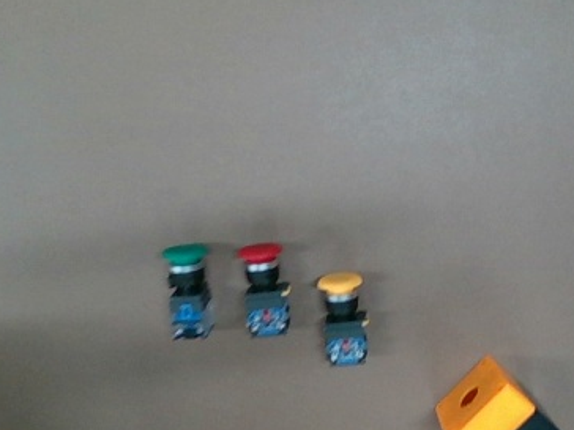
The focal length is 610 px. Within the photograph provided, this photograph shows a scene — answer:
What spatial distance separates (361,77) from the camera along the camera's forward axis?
52.6cm

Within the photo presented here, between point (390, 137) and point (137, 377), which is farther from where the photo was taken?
point (137, 377)

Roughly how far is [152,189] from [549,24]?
0.370 metres

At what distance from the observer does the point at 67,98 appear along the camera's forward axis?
55.2 cm

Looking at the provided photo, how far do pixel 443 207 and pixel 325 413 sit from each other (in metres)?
0.223

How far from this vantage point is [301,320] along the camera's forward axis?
1.829 ft

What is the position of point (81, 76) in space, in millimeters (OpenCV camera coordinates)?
(-173, -117, 548)

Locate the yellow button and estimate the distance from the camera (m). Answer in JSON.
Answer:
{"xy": [341, 311], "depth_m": 0.527}

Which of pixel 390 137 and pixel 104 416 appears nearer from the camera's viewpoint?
pixel 390 137

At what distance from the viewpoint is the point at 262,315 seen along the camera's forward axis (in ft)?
1.750

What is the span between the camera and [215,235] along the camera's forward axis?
55.5 centimetres

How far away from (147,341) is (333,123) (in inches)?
10.30

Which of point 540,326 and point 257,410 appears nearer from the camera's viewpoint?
point 540,326

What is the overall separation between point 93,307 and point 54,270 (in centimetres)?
4.9

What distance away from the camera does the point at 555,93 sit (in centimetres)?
51.2

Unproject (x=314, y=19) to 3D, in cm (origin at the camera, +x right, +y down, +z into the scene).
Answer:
(2.4, -16.3, 52.4)

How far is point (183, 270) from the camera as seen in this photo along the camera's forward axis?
528 mm

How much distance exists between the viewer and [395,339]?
551 millimetres
